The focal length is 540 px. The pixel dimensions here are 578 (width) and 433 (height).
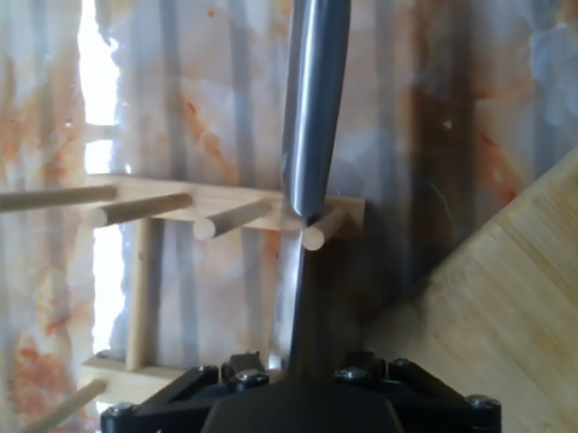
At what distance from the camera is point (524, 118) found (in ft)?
0.910

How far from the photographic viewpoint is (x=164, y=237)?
321mm

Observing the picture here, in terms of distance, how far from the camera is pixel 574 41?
269 millimetres

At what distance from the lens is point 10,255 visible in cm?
34.1

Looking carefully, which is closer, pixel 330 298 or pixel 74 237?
pixel 330 298

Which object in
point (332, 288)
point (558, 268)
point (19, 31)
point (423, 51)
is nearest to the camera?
point (558, 268)

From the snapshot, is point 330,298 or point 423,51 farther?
point 330,298

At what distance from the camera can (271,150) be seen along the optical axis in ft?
1.000

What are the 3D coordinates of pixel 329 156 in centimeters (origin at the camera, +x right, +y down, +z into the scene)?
(1.6, -2.3, 21.0)

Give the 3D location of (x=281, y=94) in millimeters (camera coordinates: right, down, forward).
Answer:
(-4, -68, 301)

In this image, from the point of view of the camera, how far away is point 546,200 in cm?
26.2

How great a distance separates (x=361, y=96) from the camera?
292mm

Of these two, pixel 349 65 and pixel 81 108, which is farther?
pixel 81 108

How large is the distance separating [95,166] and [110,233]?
4.0 centimetres

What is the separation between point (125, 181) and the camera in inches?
12.49

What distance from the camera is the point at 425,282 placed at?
0.279m

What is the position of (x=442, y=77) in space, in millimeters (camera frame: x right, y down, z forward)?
(81, -73, 283)

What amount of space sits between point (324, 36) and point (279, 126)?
4.19 inches

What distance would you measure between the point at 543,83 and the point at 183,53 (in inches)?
7.64

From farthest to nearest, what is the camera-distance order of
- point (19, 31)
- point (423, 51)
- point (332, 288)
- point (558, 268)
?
point (19, 31)
point (332, 288)
point (423, 51)
point (558, 268)

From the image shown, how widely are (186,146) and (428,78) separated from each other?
0.139 meters

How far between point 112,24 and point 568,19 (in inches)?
9.68

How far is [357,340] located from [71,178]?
192mm
